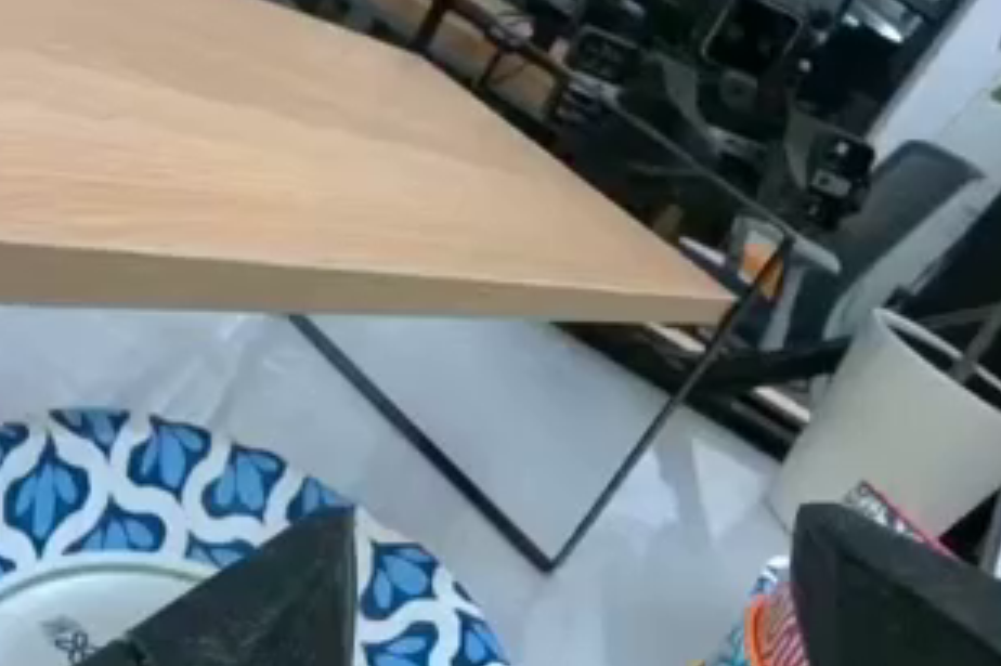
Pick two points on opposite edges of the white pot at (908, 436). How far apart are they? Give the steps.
Actual span ≈ 11.3 cm
Edge pixels: (817, 400), (974, 505)
Span in pixels = √((974 − 817)² + (505 − 400)²) = 189 px
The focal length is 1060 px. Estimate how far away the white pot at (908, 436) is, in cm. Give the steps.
Distance from the camera = focal length × actual span / span in pixels = 1060 × 11.3 / 189 = 63.4 cm
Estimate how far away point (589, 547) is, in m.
0.519
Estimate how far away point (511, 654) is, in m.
0.408
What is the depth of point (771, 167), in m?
0.558
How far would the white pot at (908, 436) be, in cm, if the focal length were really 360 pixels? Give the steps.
Distance from the camera = focal length × actual span / span in pixels = 360 × 11.3 / 189 = 21.5 cm
